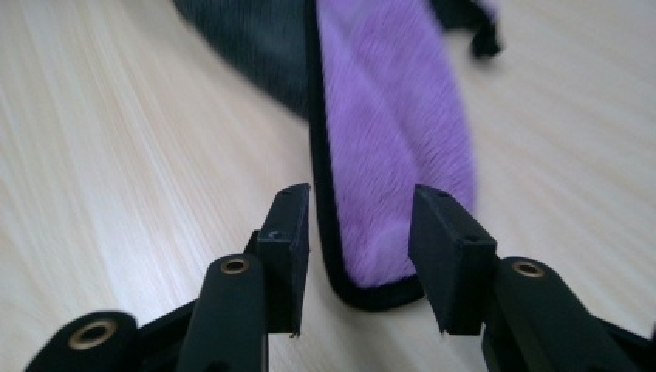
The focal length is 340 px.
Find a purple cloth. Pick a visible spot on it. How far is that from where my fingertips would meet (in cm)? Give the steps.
Where the fingertips would meet: pixel (354, 205), depth ~ 11.2 cm
Purple cloth: pixel (396, 127), depth ~ 16.1 cm
Forward = object depth - fingertip depth = 16.1 - 11.2 = 4.9 cm
Right of the fingertips ~ 2.4 cm
Down from the fingertips ~ -3.4 cm
Distance = sqrt(forward**2 + right**2 + down**2) = sqrt(4.9**2 + 2.4**2 + (-3.4)**2) = 6.4 cm
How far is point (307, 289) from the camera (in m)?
0.14
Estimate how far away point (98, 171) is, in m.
0.17
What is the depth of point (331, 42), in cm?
17.5
